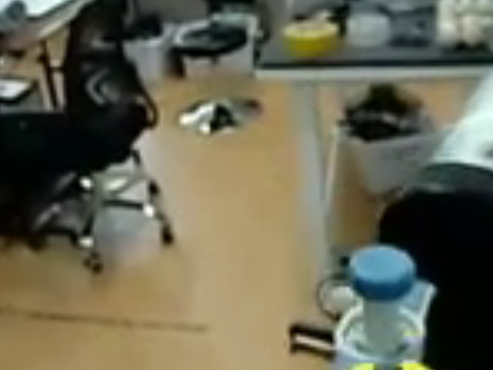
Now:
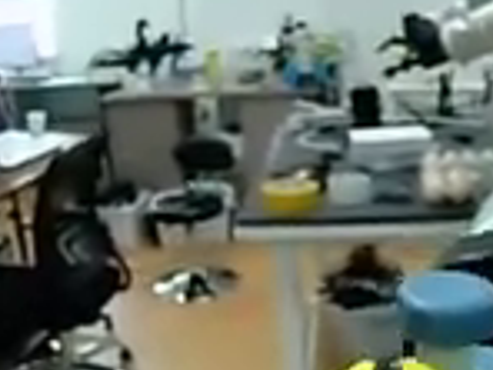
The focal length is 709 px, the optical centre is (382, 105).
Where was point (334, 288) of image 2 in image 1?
[354, 121]
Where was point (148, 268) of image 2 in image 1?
[174, 100]
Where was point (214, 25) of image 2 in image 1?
out of view
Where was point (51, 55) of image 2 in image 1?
out of view
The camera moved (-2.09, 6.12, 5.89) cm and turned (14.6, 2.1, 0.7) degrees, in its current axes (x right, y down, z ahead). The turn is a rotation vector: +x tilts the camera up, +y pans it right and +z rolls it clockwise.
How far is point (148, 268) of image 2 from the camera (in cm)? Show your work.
Same point in image 1: (174, 100)
Lens distortion: too large to triangulate
Depth by eye ≈ 309.6 cm
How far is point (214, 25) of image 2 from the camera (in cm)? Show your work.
Same point in image 1: out of view, so can't triangulate
Depth by eye ≈ 483.8 cm
